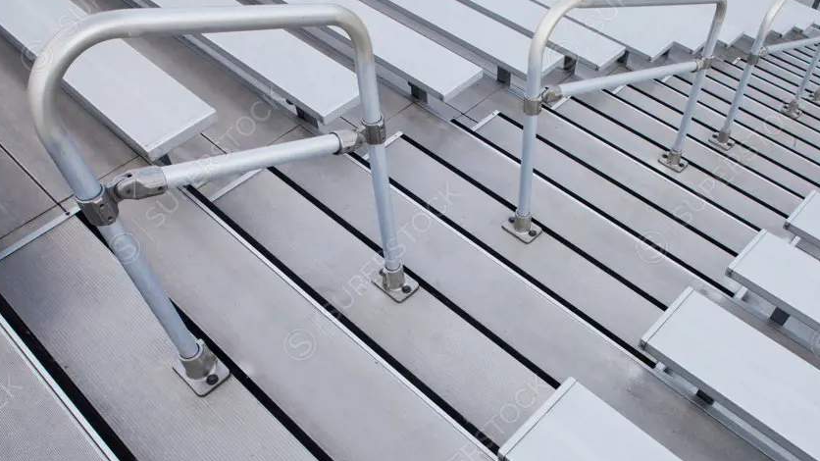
measured distance the metal handrail at <200, 171> to pixel <247, 290> = 68 cm.
farther from lens, pixel <401, 323> or the metal handrail at <200, 171> = Pixel <401, 323>.
pixel <247, 290> distance from lens = 174 cm.
